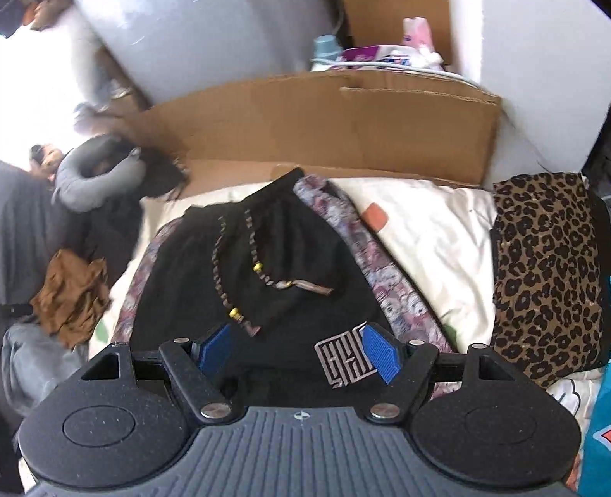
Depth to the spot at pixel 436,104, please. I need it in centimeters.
Its depth is about 33.0 cm.
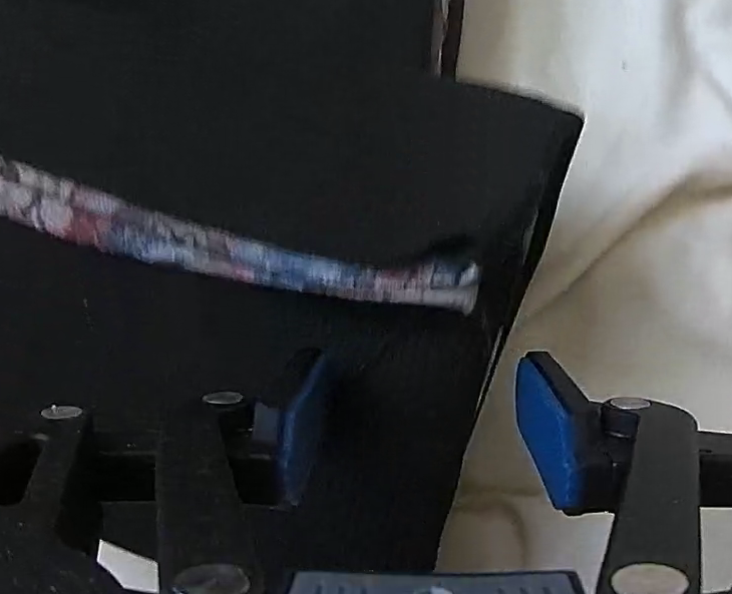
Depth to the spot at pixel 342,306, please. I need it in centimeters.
Its depth is about 13.0 cm.
